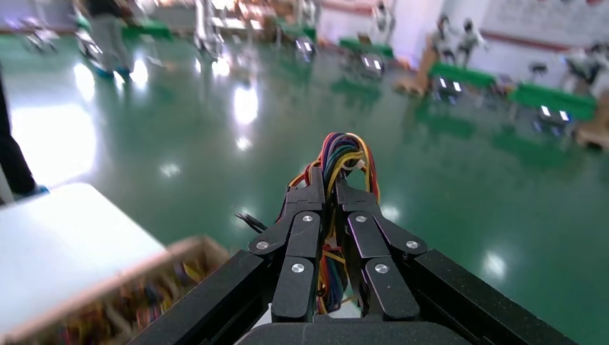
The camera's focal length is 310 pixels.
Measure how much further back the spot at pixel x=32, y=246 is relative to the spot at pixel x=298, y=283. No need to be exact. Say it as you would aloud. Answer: seventy-three centimetres
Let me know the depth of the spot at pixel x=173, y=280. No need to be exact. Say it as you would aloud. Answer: fifty-five centimetres
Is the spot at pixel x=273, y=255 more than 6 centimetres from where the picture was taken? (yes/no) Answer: yes
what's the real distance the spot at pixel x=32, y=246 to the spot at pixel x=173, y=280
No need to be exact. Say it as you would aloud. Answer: fifty-six centimetres
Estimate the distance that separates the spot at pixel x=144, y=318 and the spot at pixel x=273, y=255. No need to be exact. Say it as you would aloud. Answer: fifty-three centimetres
